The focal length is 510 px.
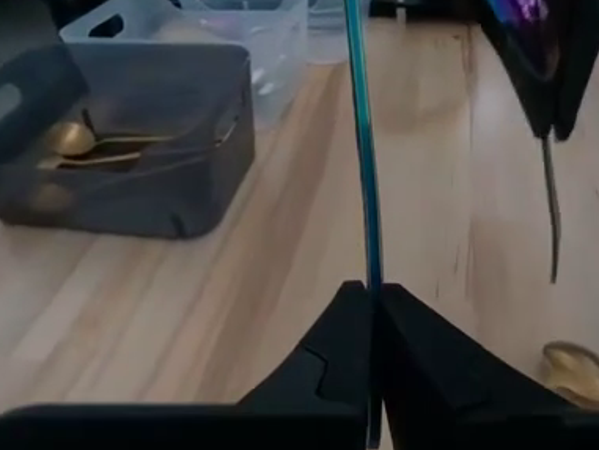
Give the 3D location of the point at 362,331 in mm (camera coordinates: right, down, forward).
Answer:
(10, 17, 81)

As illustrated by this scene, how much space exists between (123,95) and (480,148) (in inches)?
12.18

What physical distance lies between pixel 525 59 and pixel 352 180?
22.7cm

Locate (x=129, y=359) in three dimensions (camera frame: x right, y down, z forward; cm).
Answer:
(-9.2, 7.4, 28.4)

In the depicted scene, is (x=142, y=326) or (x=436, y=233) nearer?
(x=142, y=326)

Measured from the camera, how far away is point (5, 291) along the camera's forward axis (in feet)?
1.10

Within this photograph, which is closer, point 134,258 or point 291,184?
point 134,258

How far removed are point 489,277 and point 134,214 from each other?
0.757 ft

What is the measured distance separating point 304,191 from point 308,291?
0.10 metres

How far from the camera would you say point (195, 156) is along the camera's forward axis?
1.047 ft

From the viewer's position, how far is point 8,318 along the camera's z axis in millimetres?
316

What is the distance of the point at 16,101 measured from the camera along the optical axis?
1.356 ft

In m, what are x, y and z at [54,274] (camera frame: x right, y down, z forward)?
(-0.159, 0.032, 0.341)

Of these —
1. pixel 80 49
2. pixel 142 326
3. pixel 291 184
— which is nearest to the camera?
pixel 142 326

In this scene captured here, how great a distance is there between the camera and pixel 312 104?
0.48 m

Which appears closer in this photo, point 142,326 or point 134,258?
point 142,326

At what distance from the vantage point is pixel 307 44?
1.645ft

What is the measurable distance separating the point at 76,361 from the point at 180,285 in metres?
0.07

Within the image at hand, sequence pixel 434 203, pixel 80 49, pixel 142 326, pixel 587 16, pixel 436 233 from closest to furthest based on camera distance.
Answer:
1. pixel 587 16
2. pixel 142 326
3. pixel 436 233
4. pixel 434 203
5. pixel 80 49

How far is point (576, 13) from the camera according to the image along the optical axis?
0.521ft

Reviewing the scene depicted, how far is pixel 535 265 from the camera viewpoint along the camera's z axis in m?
0.30

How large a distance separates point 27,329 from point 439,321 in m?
0.29

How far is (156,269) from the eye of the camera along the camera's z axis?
335 mm
